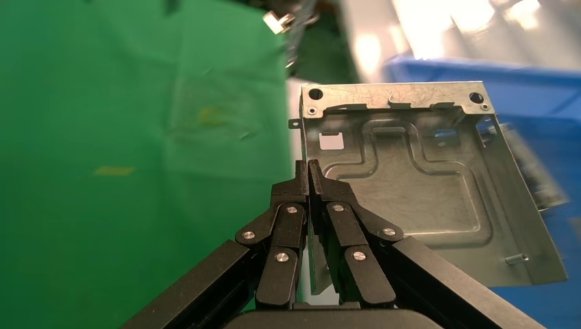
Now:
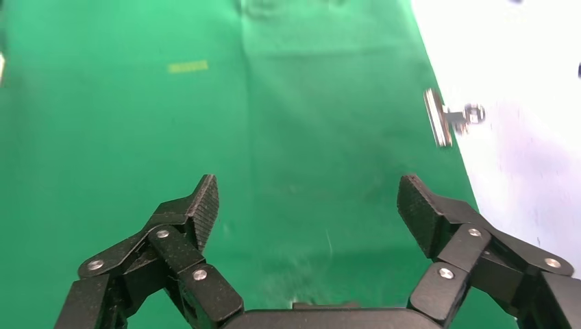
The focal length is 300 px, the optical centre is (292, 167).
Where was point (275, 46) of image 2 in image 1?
[188, 165]
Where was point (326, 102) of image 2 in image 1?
[217, 215]
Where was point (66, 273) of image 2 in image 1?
out of view
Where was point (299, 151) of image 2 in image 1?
[189, 252]
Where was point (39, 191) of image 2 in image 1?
out of view
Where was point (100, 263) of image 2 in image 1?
on the gripper
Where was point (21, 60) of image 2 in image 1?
out of view
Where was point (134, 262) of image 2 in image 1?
on the gripper
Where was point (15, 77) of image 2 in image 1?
out of view
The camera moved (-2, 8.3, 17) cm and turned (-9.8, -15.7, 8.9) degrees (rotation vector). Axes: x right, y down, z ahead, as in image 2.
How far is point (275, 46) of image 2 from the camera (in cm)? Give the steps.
Same point in image 1: (188, 165)
Lens distortion: small
Without the rotation = (188, 165) rotated by (9.8, 15.7, -8.9) degrees = (270, 124)
Parallax in y = 124 − 46 = 78 px
Pixels from centre = 124 − 167 = -43 px
Depth = (focal length × move down − pixels from centre × move ahead) ÷ parallax = (300 × 8.3 − (-43) × 17) ÷ 78 = (2490 − (-731)) ÷ 78 = 3221 ÷ 78 = 41.3 cm
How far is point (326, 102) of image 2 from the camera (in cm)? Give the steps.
Same point in image 1: (217, 215)
Lens distortion: small
Without the rotation = (217, 215) rotated by (9.8, 15.7, -8.9) degrees = (305, 167)
Parallax in y = 167 − 102 = 65 px
Pixels from centre = 167 − 167 = 0 px
Depth = (focal length × move down − pixels from centre × move ahead) ÷ parallax = (300 × 8.3 − 0 × 17) ÷ 65 = (2490 − 0) ÷ 65 = 2490 ÷ 65 = 38.3 cm
